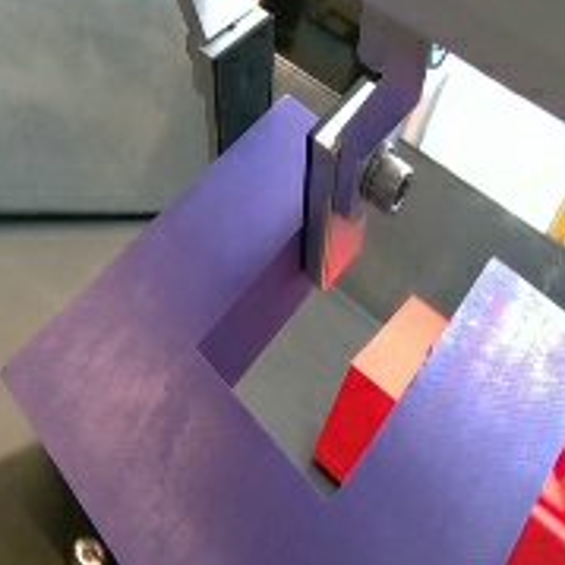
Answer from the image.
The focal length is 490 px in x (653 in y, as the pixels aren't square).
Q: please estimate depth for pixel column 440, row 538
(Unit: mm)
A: Approximately 136 mm.
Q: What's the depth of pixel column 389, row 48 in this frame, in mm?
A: Approximately 153 mm.
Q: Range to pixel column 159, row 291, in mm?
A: Approximately 174 mm.
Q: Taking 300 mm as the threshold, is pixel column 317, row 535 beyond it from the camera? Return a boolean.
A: False
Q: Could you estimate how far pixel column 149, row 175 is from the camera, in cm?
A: Approximately 46 cm.
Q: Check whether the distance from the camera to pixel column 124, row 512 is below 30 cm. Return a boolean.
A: True
